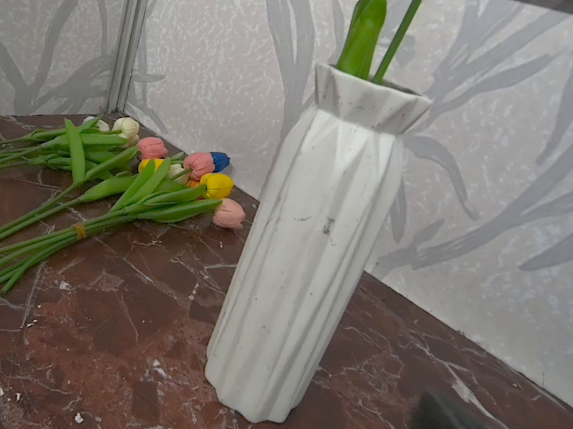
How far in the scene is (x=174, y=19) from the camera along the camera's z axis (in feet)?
2.441

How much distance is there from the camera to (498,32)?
1.754 feet

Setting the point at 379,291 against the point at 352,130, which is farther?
the point at 379,291

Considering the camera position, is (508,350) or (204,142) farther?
(204,142)

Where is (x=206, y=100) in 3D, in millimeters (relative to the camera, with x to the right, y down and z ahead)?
(-149, -194, 744)

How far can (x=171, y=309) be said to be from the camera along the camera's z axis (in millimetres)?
390

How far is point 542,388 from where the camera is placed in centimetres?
54.0

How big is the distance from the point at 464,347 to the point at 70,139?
0.534m

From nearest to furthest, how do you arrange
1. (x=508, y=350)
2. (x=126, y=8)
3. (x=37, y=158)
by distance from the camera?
(x=37, y=158) < (x=508, y=350) < (x=126, y=8)

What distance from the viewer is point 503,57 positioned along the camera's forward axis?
1.764ft

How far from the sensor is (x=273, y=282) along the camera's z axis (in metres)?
0.286

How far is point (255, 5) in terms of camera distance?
66.5 cm

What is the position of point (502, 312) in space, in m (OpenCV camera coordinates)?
(0.250, 0.106, 0.590)

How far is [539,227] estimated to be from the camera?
558 mm

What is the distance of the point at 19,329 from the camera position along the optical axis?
0.301 metres

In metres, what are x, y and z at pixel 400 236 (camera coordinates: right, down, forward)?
(0.147, 0.024, 0.630)

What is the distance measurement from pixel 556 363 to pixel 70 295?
0.542m

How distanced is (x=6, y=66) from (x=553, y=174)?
79.1 centimetres

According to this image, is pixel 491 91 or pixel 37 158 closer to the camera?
pixel 37 158

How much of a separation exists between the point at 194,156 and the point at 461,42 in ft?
1.170

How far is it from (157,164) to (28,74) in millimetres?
353

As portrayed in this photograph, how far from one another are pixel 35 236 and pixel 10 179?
0.113m

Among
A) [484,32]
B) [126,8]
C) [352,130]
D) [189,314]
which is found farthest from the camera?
[126,8]
